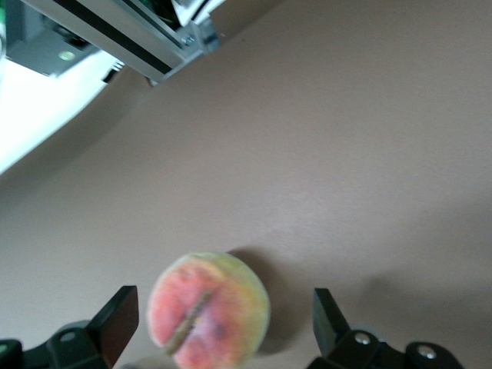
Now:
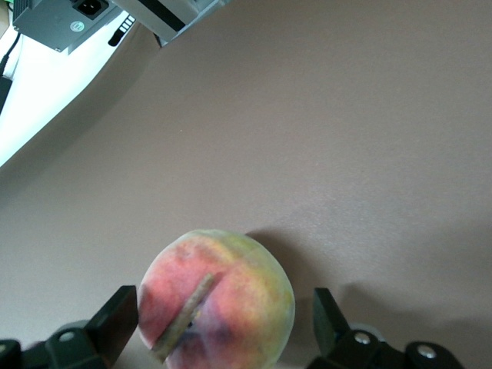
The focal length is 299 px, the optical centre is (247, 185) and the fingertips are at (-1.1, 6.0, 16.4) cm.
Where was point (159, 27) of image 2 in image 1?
[150, 72]
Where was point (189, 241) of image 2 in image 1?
[189, 264]
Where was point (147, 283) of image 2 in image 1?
[158, 297]
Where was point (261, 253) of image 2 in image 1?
[244, 270]
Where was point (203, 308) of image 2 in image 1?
[203, 315]
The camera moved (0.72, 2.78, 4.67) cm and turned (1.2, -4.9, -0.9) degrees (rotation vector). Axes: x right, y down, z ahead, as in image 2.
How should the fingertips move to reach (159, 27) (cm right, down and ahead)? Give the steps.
Match in image 1: (150, 72)
Lens distortion: small
With the camera's turn undone = (150, 72) rotated by (-1.2, 4.9, 0.9) degrees = (180, 80)
Parallax in y = 80 - 27 = 53 px
Pixels from centre = 80 - 185 = -105 px
Depth = (focal length * move down - pixels from centre * move ahead) / parallax = (299 * 2.78 - (-105) * 4.67) / 53 = (831.22 - (-490.35)) / 53 = 1321.57 / 53 = 24.9 cm
Right of the camera ≈ -7.5 cm
Down from the camera ≈ -13.4 cm
Offset = (right, down, depth) - fingertips = (-7.5, -13.4, 24.9) - (-1.1, 6.0, 16.4) = (-6.4, -19.4, 8.5) cm
Would the fingertips close on that exact spot? no
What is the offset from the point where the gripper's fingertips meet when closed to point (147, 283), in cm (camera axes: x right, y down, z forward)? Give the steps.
Match in image 1: (158, 297)
Lens distortion: small
With the camera's turn undone = (158, 297) rotated by (-1.2, 4.9, 0.9) degrees = (183, 300)
Parallax in x = 183 - 147 = 36 px
Pixels from centre = 183 - 247 = -64 px
Depth = (focal length * move right - pixels from centre * move ahead) / parallax = (299 * 0.72 - (-64) * 4.67) / 36 = (215.28 - (-298.88)) / 36 = 514.16 / 36 = 14.3 cm
Right of the camera = (x - centre x) * depth / focal length = (147 - 247) * 14.3 / 299 = -4.8 cm
Down from the camera = (y - centre y) * depth / focal length = (283 - 185) * 14.3 / 299 = 4.7 cm
Offset = (right, down, depth) - fingertips = (-4.8, 4.7, 14.3) - (-1.1, 6.0, 16.4) = (-3.7, -1.3, -2.1) cm
Would the fingertips close on that exact spot? maybe
